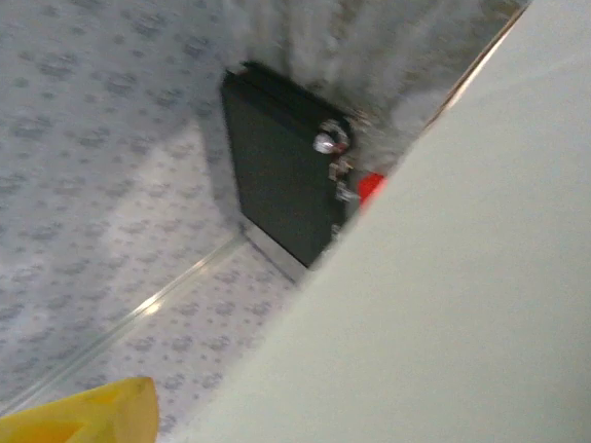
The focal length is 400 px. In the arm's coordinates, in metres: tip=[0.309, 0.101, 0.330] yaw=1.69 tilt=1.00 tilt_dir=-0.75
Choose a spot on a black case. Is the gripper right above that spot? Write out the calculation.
Black case: pixel (275, 118)
Spot straight below the gripper: right of the image
Error right in the image ≈ -0.283 m
Error up in the image ≈ -0.245 m
Image right, in the arm's axes = (cos(yaw), sin(yaw)) = (cos(1.69), sin(1.69)) = (-0.119, 0.993)
Image up, in the arm's axes = (-sin(yaw), cos(yaw)) = (-0.993, -0.119)
Move = error right × image right + error up × image up = -0.283 × (-0.119, 0.993) + (-0.245) × (-0.993, -0.119) = (0.277, -0.252) m
Target = tip + move = (0.309, 0.101) + (0.277, -0.252) = (0.586, -0.151) m
Length of the move = √(0.277² + (-0.252)²) = 0.374 m
Lined up (within 0.02 m)? 0.374 ≥ 0.02, so no
